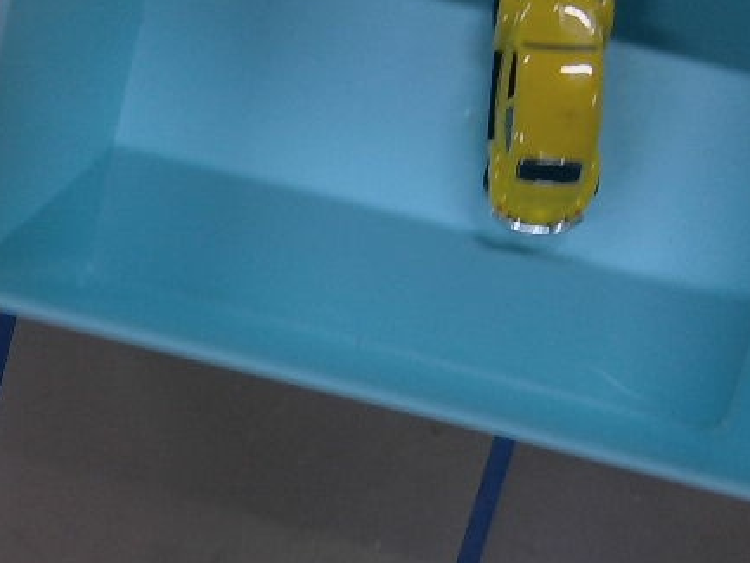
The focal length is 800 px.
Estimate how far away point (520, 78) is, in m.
0.323
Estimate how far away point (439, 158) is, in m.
0.360
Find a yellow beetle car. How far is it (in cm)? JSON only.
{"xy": [555, 16], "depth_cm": 32.3}
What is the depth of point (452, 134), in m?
0.359
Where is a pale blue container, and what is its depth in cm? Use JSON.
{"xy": [224, 167], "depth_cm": 36.4}
